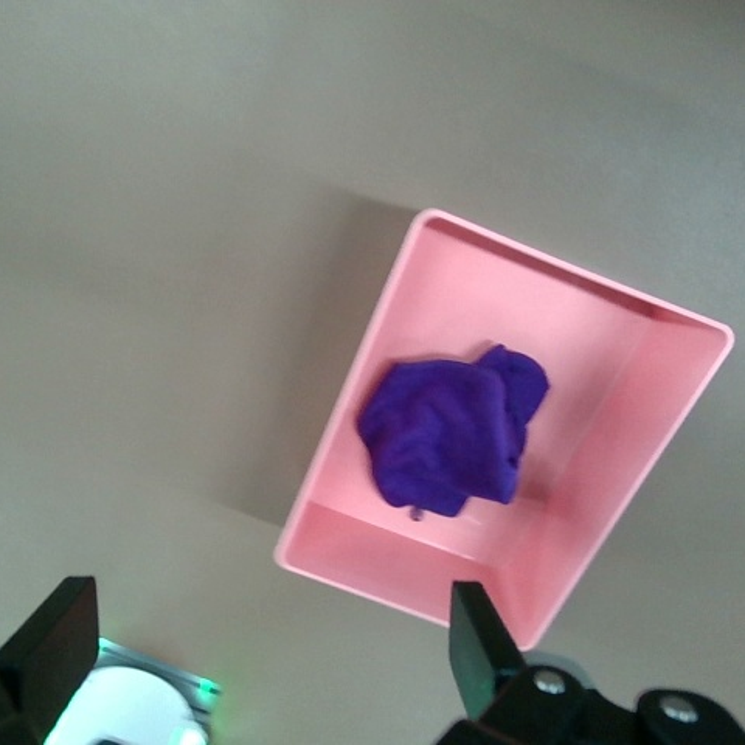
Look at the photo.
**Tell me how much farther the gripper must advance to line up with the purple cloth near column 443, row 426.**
36.3 centimetres in the pointing direction.

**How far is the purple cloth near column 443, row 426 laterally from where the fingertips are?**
12.2 centimetres right, more or less.

